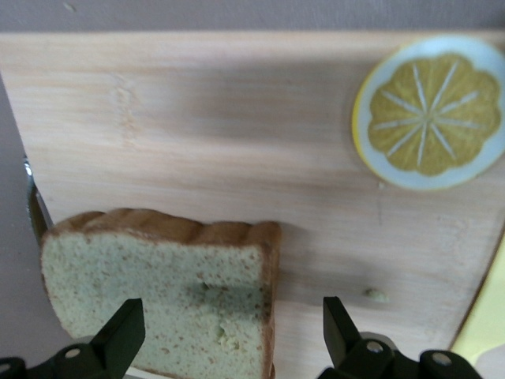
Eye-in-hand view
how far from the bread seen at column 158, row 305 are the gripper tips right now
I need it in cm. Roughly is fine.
I estimate 5 cm.
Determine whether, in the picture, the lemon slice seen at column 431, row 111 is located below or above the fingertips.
In the picture, the lemon slice seen at column 431, row 111 is above the fingertips.
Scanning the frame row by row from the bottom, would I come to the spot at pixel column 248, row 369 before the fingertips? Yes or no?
Yes.
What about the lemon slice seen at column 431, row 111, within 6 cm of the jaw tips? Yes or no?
No
